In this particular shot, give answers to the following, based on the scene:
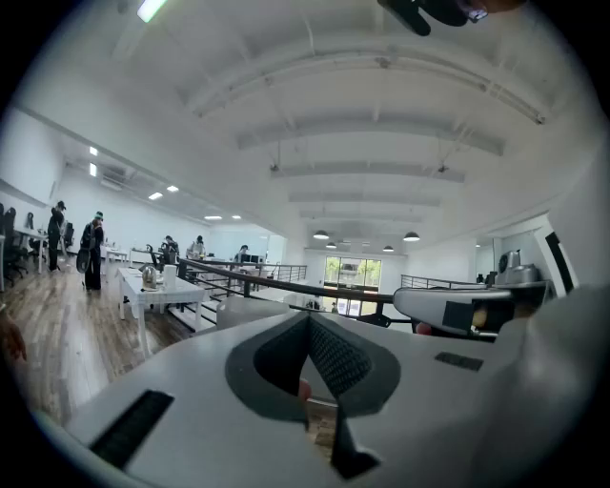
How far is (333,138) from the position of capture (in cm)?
259.9

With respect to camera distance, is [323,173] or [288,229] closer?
[323,173]

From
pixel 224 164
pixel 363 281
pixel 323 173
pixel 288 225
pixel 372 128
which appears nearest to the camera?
pixel 372 128

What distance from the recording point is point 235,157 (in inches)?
108.34

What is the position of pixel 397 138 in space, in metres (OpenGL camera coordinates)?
(1.860, 2.114, -2.255)

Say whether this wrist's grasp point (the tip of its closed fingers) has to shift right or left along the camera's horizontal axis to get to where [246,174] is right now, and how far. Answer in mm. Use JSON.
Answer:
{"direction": "left", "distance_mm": 1496}

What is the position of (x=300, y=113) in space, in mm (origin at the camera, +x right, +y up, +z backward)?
(-102, 2226, -1995)

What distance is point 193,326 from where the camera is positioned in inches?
62.27

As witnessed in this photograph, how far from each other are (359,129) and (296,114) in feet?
3.701

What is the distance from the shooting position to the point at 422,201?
4.235m

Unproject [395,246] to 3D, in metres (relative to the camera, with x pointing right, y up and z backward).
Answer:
(4.604, -0.219, -6.790)

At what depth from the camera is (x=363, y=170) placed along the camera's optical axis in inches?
134.05

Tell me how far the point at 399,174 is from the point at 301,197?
11.259ft

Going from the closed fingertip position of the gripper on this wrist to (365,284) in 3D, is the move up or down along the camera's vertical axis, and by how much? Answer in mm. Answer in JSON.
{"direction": "down", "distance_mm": 2166}

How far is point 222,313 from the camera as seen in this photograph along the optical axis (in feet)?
1.890

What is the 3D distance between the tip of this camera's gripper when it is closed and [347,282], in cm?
769.3

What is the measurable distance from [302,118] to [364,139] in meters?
1.336

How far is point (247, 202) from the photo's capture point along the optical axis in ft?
11.212

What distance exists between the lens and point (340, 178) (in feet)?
13.376

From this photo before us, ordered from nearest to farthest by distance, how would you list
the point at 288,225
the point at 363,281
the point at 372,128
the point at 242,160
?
the point at 372,128, the point at 242,160, the point at 288,225, the point at 363,281

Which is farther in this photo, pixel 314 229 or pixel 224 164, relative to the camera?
pixel 314 229

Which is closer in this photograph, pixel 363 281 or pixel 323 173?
pixel 323 173

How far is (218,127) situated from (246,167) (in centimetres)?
115.0

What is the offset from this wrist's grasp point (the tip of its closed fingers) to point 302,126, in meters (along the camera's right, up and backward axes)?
(-0.084, 2.253, -2.175)

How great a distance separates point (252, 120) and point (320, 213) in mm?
4670

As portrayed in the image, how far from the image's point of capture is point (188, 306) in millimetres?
1843

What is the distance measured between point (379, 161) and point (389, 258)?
17.625 ft
